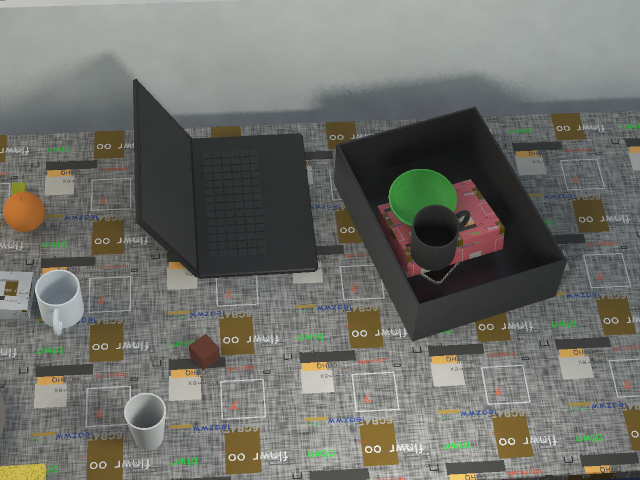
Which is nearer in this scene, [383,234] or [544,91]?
[383,234]

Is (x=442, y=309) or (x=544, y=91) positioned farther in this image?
(x=544, y=91)

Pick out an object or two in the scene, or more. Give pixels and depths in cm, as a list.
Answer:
- cup (146, 420): 231.4 cm
- bowl (420, 193): 254.9 cm

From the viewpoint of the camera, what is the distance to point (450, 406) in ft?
7.792

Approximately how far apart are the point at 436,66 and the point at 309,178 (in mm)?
362

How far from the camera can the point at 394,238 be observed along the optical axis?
2507 millimetres

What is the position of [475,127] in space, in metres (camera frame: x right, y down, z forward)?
(0.314, -0.227, 2.661)

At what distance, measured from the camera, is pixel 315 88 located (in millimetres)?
2768

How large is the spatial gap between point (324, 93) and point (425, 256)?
0.551m

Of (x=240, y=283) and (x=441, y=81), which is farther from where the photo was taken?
(x=441, y=81)

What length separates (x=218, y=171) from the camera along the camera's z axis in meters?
2.656

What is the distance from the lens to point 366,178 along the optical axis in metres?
2.672

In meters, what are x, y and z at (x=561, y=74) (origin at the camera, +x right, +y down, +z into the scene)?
(0.512, -0.351, 2.796)

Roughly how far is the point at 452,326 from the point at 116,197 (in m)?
0.716

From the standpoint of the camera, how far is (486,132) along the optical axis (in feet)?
8.574

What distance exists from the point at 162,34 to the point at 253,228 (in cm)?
42.5

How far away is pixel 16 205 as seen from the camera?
2516 mm

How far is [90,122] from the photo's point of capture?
2797 mm
